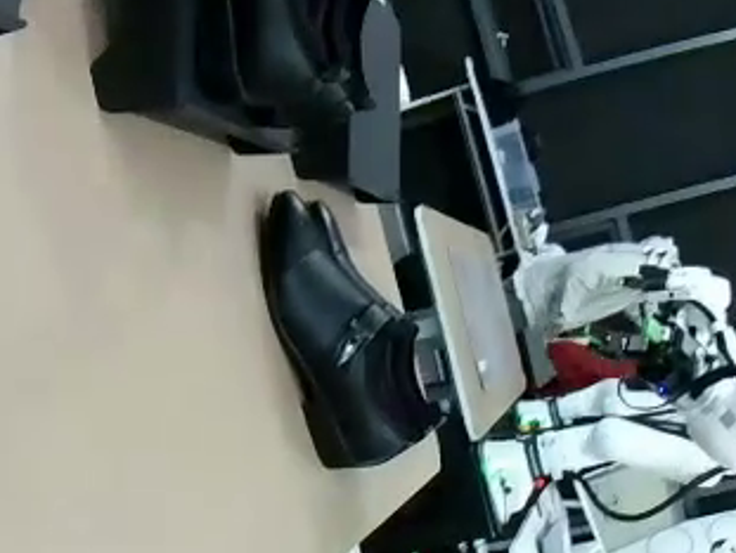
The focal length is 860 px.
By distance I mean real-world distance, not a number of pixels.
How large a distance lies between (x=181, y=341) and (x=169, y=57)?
201 millimetres

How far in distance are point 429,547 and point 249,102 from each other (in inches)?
65.13

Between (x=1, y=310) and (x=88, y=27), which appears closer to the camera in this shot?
(x=1, y=310)

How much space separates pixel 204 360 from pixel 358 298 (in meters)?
0.206

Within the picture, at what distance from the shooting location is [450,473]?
2.050m

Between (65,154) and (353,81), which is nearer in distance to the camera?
(65,154)

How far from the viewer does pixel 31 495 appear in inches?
16.14

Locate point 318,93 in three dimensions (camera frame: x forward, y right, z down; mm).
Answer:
(620, -37, -135)

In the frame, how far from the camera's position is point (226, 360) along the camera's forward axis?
671mm

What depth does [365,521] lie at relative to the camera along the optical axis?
0.864 m

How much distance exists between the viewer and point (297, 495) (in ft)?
2.382

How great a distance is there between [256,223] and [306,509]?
0.268 meters

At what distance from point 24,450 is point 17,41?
25.5 centimetres

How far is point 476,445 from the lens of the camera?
6.761ft

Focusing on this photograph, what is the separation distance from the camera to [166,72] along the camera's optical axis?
0.563 metres

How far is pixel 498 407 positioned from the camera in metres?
2.520

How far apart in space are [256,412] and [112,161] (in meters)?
0.242

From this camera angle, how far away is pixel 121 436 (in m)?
0.508

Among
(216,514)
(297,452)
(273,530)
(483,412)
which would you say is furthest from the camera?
(483,412)

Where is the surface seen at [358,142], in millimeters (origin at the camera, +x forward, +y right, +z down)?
(964, -12, -152)

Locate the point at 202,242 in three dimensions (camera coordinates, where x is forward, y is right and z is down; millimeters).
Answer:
(687, -134, -29)

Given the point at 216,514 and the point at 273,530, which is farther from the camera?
the point at 273,530

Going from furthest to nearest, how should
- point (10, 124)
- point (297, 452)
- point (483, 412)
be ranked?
1. point (483, 412)
2. point (297, 452)
3. point (10, 124)
